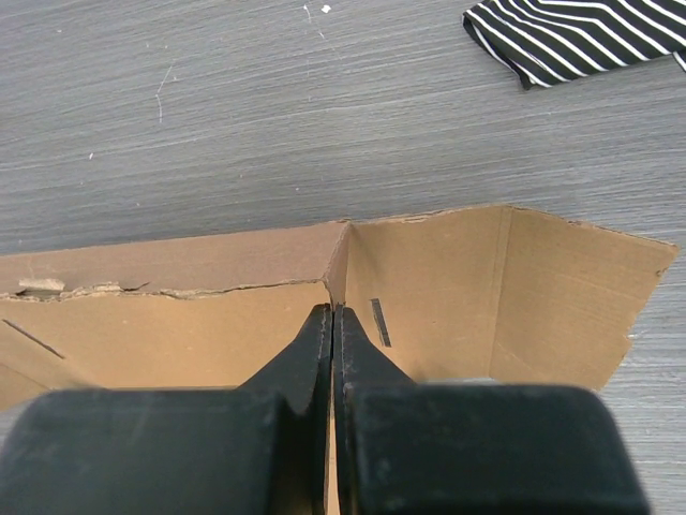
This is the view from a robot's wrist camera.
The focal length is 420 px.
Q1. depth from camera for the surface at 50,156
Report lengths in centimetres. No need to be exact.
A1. roughly 42 centimetres

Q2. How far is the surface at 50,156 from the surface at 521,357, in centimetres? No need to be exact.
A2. roughly 46 centimetres

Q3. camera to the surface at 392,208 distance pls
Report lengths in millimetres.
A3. roughly 335 millimetres

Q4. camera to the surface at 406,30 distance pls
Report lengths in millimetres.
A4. roughly 349 millimetres

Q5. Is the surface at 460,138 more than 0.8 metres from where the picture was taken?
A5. nope

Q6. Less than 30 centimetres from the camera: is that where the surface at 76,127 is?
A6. nope

